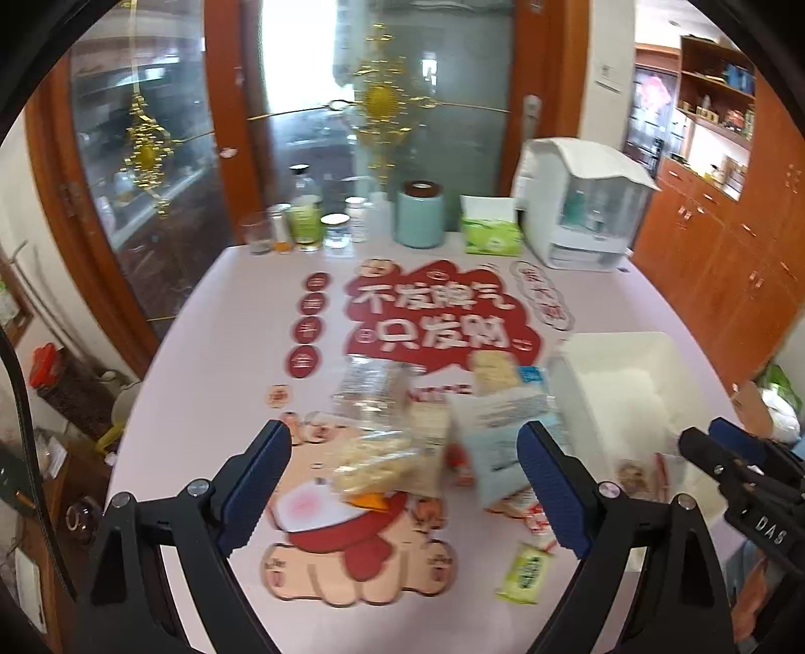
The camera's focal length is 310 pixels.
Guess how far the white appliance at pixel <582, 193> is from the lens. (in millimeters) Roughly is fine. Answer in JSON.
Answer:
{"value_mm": 507}
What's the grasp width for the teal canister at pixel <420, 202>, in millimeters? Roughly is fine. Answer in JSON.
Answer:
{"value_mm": 103}
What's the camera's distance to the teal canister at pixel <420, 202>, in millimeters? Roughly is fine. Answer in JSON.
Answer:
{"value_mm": 596}
